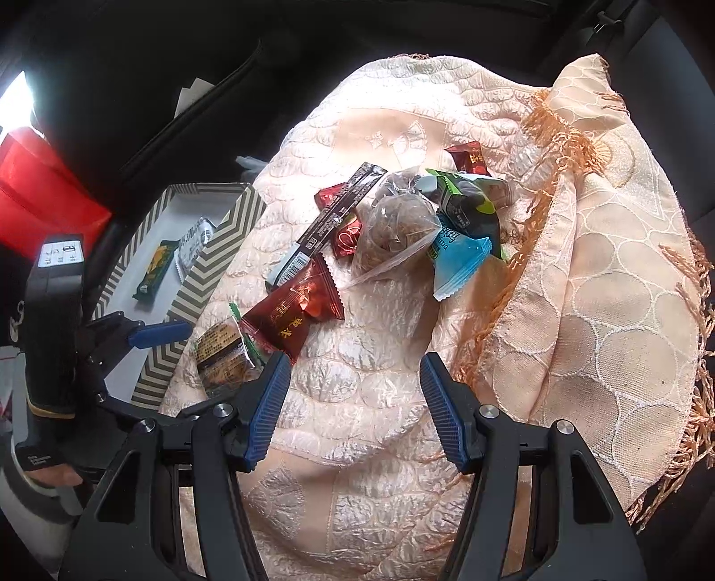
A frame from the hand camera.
- How far apart, point to point, are the point at <199, 332> and the point at <161, 351> (centimetres)? Round it.
- 4 cm
- which one is more distant the point at <342, 301> or the point at <224, 436>
- the point at <342, 301>
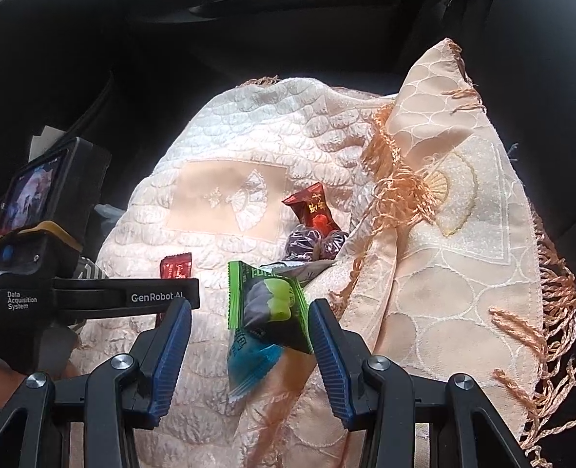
- How far apart, point to point, are the point at <432, 129> and the point at <499, 307> (centimetres)? Round it.
- 16 cm
- which one is more distant the point at <311, 382> or the point at <499, 307>
- the point at <311, 382>
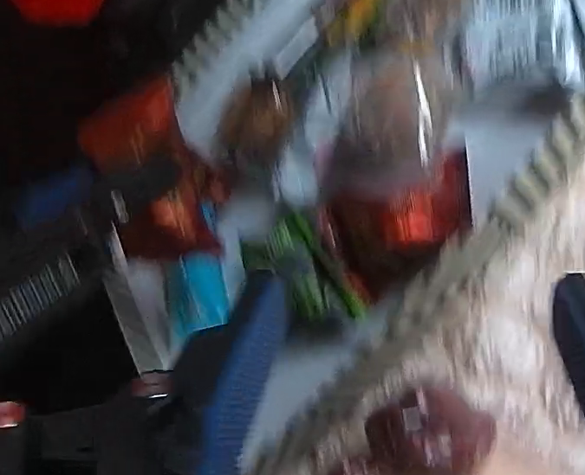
- How far apart, point to point, are the point at <247, 208> and the point at <555, 246> (centimetres)? Round it.
- 16 cm
- which one is more distant the point at <247, 208> or the point at <555, 246>
- the point at <247, 208>
